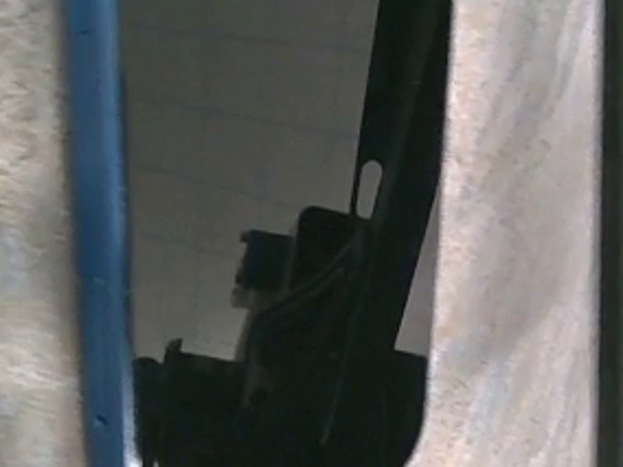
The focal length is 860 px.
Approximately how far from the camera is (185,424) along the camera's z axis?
0.119 m

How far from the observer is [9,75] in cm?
9.2

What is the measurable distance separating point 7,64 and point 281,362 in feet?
0.207

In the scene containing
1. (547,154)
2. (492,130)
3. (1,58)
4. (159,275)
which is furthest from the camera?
(547,154)

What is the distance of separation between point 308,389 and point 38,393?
5.2cm

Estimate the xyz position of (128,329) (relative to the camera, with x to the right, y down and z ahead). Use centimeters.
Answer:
(-2.2, 1.2, 10.7)

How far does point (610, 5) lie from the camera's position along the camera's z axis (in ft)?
0.505

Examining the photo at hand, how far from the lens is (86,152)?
0.098m

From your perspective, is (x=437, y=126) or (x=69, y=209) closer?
(x=69, y=209)

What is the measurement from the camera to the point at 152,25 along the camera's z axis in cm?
10.4

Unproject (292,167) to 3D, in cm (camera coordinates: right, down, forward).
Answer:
(-0.3, -1.0, 13.1)

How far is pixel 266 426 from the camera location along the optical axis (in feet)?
0.437

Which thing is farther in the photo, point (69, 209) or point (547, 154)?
point (547, 154)

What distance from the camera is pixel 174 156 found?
111 mm

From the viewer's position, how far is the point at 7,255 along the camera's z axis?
0.095 metres

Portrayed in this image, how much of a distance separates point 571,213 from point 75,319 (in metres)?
0.158

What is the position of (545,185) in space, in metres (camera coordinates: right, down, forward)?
(0.058, -0.012, 0.210)

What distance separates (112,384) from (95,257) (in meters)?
0.016

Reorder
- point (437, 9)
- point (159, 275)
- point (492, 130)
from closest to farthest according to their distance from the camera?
point (159, 275) < point (437, 9) < point (492, 130)

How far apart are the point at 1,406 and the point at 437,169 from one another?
0.096 metres

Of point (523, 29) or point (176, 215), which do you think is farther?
point (523, 29)

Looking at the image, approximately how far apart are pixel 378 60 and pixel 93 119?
60 millimetres

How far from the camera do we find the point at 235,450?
12.9cm
